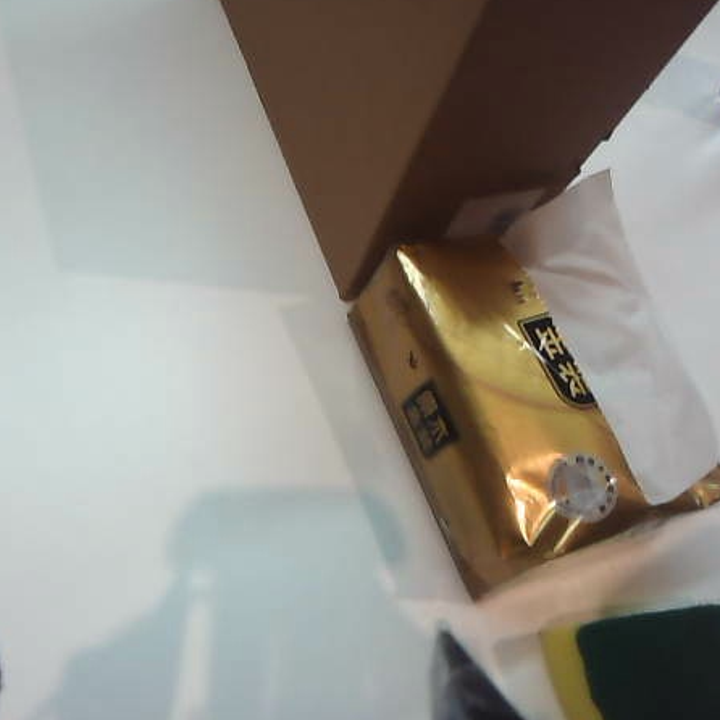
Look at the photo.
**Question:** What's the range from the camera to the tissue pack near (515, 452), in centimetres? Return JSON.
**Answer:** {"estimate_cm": 26}

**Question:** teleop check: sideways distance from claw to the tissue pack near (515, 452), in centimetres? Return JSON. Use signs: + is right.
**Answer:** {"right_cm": 9}

